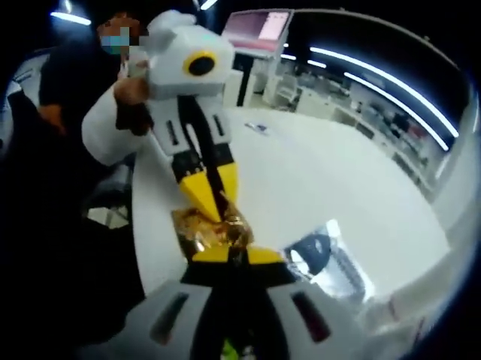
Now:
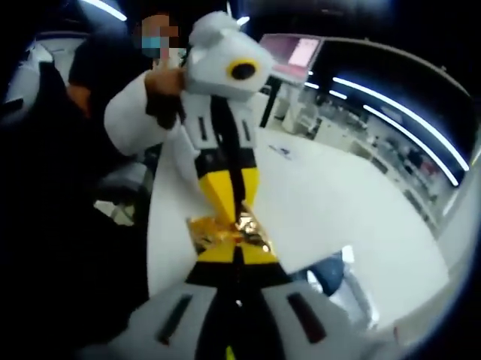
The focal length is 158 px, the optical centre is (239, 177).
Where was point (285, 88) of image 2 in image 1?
[259, 63]
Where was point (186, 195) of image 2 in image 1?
[165, 192]
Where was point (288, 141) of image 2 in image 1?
[267, 117]
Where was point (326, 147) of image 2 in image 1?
[308, 118]
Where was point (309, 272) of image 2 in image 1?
[293, 251]
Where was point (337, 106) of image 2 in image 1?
[316, 75]
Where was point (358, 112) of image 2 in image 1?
[340, 79]
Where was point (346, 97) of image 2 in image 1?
[325, 65]
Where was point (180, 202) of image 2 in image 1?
[161, 201]
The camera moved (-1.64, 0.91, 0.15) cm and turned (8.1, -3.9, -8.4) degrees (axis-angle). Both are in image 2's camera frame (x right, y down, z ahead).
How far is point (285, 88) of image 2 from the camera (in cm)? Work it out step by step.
Same point in image 1: (259, 63)
Lens distortion: too large to triangulate
Estimated depth: about 359.7 cm
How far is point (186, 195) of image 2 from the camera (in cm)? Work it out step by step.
Same point in image 1: (165, 192)
Lens distortion: too large to triangulate
Estimated depth: about 16.2 cm
